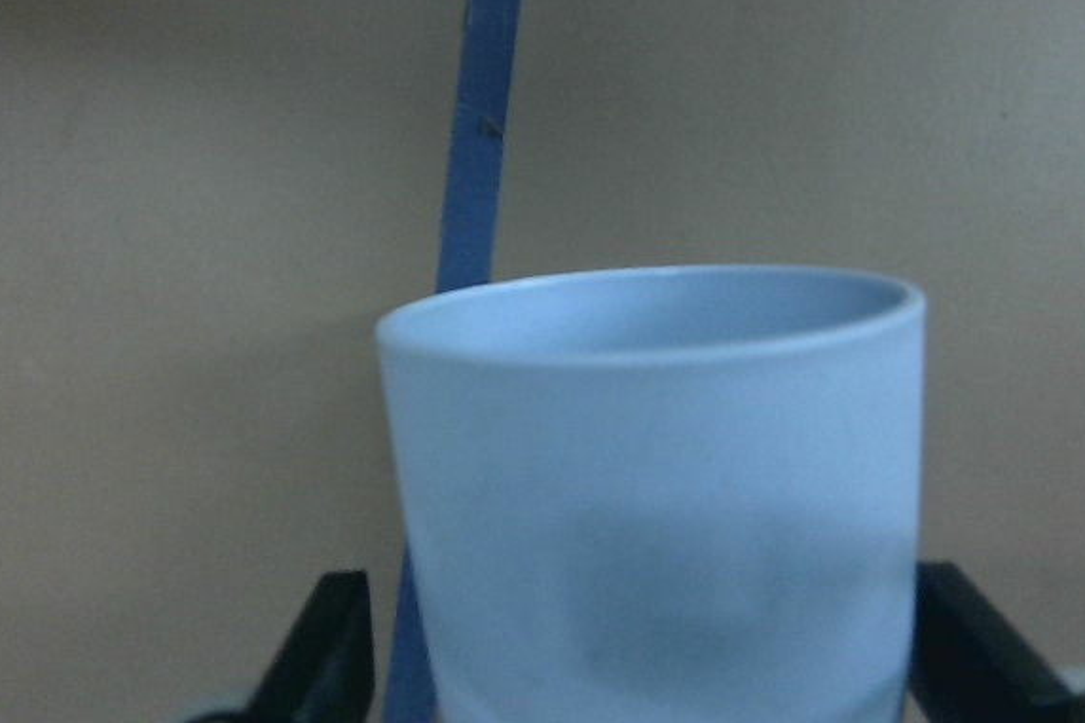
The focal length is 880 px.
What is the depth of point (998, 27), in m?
0.180
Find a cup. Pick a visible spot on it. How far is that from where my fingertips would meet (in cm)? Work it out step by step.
Where the fingertips would meet: at (632, 587), depth ≈ 16.0 cm
Cup: at (659, 465), depth ≈ 13.1 cm
Forward = object depth - fingertip depth = 13.1 - 16.0 = -2.9 cm
Right of the fingertips ≈ 0.2 cm
Down from the fingertips ≈ -2.9 cm
Total distance = sqrt(forward^2 + right^2 + down^2) = sqrt((-2.9)^2 + 0.2^2 + (-2.9)^2) = 4.1 cm
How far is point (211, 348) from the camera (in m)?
0.166
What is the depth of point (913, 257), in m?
0.180
